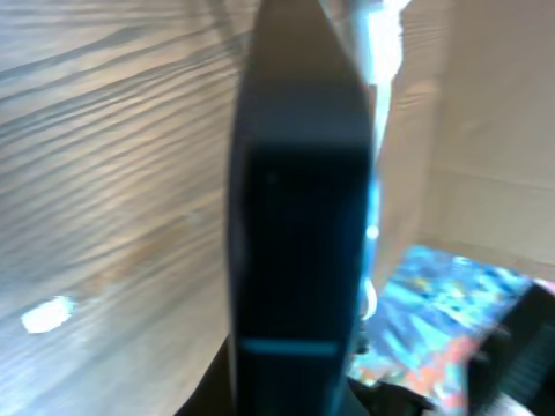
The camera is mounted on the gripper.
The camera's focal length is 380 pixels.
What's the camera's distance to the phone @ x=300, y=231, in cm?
4.7 cm
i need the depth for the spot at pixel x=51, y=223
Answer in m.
0.196 m
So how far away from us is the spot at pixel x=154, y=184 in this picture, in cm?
24.8 cm
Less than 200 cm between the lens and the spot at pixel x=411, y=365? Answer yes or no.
yes
